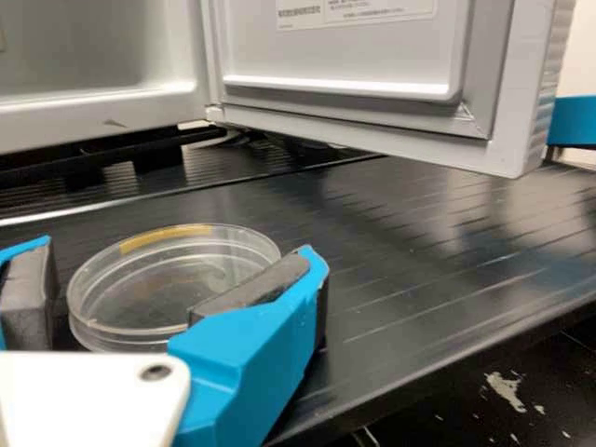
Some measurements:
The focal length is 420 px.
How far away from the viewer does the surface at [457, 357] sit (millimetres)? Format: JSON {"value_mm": 155}
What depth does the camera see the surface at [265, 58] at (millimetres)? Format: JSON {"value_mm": 360}
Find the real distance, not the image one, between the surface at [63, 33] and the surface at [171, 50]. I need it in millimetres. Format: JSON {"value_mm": 228}
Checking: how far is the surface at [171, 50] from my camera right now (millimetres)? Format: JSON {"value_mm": 451}
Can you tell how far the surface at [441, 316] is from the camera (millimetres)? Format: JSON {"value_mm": 177}
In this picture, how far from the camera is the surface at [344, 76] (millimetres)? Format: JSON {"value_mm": 293}
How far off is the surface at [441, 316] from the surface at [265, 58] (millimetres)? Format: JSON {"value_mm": 270}
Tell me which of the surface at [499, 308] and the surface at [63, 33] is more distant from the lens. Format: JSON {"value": "surface at [63, 33]"}
